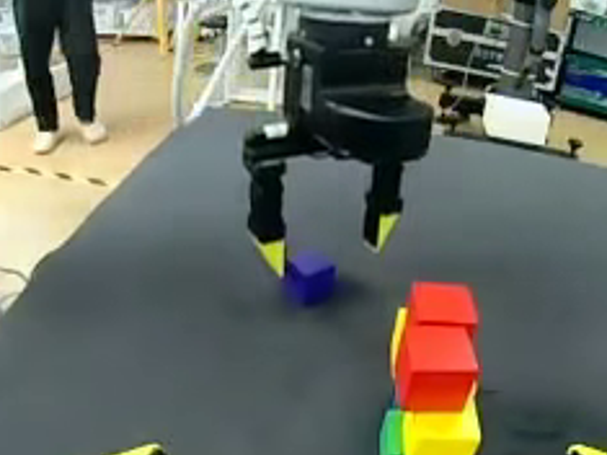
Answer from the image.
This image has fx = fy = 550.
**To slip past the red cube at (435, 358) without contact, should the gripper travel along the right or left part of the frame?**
left

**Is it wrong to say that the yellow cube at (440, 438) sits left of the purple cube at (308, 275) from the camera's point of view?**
yes

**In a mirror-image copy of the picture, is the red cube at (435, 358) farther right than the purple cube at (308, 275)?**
no

